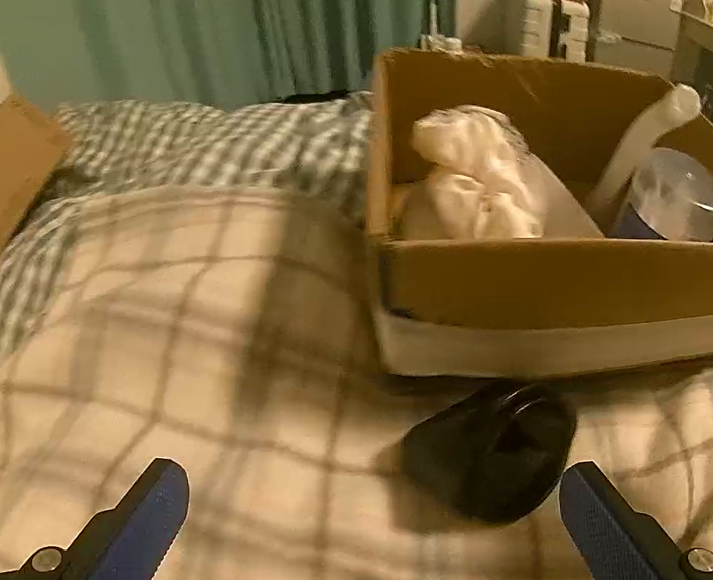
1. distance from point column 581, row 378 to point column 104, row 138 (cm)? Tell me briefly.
Looks like 54.0 cm.
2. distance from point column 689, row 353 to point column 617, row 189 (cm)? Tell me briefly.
Looks like 11.8 cm.
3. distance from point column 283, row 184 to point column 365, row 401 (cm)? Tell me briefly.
Looks like 17.1 cm.
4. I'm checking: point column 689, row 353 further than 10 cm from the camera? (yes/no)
Yes.
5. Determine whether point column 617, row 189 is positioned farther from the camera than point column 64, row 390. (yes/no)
Yes.
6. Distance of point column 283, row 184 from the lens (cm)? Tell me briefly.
Roughly 31.7 cm from the viewpoint.
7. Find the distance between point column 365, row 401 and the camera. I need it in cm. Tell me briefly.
About 22.3 cm from the camera.
